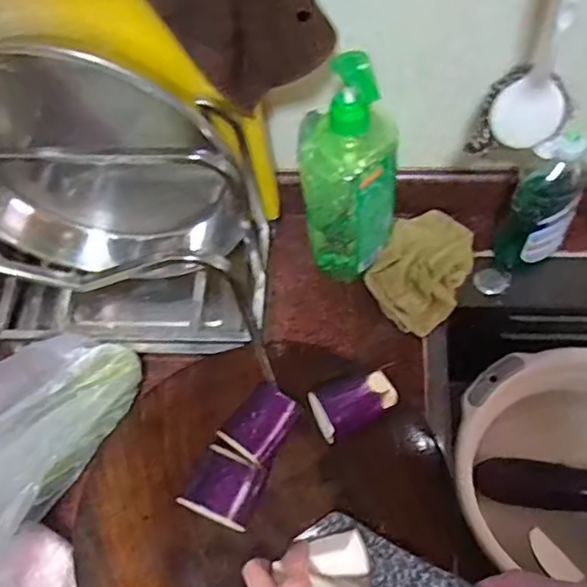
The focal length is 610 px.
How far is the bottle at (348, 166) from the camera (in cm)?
58.8
